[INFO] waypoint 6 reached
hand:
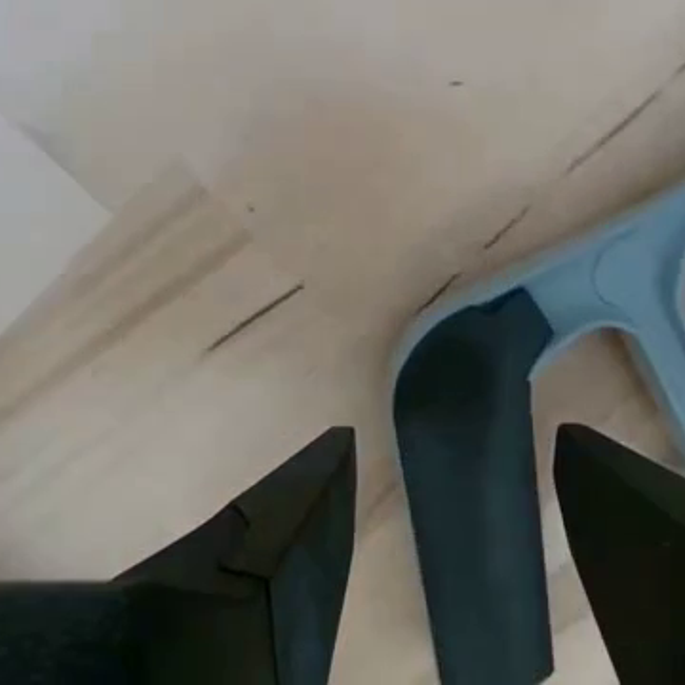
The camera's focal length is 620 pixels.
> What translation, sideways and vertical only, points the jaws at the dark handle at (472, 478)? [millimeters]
4 millimetres to the right, then 11 millimetres down
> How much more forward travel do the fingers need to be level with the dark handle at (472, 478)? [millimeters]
10 millimetres
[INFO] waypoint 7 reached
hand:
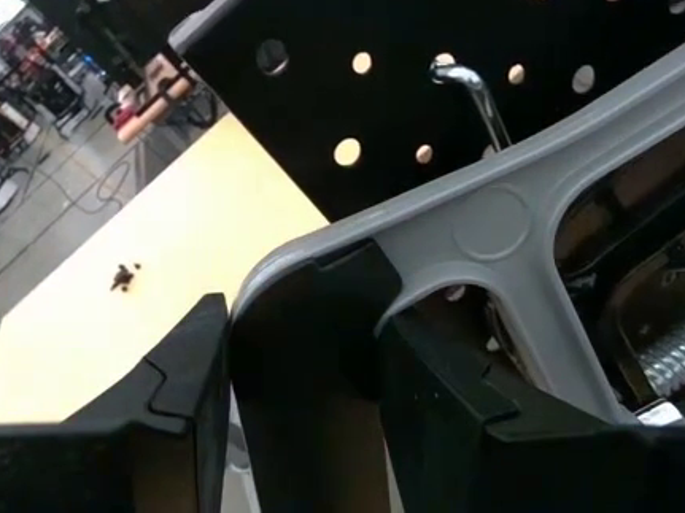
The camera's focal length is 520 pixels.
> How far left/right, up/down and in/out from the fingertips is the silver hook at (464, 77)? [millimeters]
29 millimetres to the right, then 50 millimetres up, then 9 millimetres forward
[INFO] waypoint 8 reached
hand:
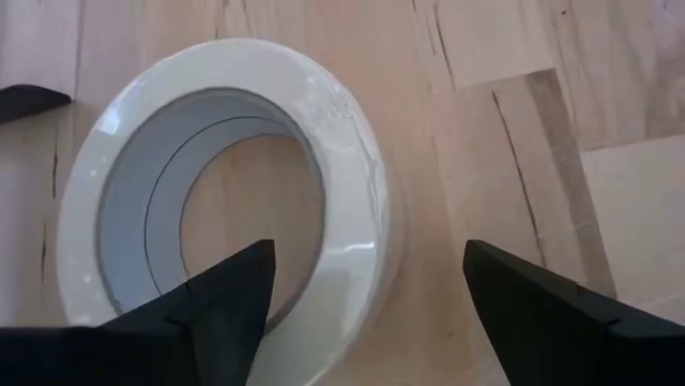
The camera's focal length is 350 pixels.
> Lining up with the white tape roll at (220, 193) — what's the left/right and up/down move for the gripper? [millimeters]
58 millimetres to the left, then 11 millimetres up
